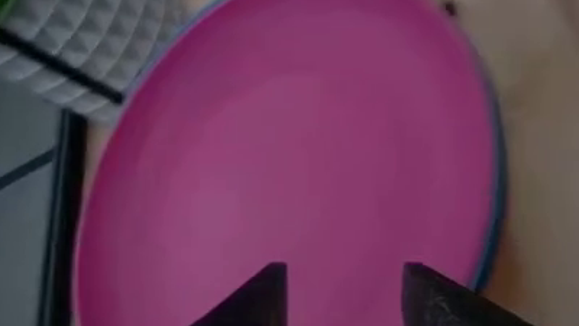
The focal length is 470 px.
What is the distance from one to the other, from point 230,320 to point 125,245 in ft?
0.565

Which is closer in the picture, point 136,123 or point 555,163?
point 555,163

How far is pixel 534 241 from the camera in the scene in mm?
201

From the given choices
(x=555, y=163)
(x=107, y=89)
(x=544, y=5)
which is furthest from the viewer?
(x=107, y=89)

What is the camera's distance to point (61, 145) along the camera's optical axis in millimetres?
449

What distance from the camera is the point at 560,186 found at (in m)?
0.203

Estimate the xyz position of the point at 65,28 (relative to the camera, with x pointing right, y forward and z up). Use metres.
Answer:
(-0.158, 0.346, 0.094)

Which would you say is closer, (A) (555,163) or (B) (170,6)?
(A) (555,163)

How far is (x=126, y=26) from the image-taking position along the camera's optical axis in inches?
14.92

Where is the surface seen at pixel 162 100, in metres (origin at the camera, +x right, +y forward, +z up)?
(-0.063, 0.241, 0.031)

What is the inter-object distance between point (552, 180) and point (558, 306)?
56 mm

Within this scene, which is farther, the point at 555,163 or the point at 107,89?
the point at 107,89

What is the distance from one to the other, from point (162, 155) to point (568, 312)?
200 millimetres

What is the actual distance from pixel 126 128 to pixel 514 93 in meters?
0.193

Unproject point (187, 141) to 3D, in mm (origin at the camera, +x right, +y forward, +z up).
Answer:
(-51, 242, 11)

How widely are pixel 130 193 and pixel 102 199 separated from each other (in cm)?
1.4

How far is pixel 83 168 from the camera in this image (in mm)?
429

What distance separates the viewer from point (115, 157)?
0.776 feet

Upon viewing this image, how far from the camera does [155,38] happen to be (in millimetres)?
395

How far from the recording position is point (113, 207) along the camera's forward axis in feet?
0.767

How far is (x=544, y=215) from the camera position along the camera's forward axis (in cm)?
20.2

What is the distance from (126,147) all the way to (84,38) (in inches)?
6.27

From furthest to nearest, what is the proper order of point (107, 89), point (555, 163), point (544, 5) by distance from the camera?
point (107, 89), point (544, 5), point (555, 163)
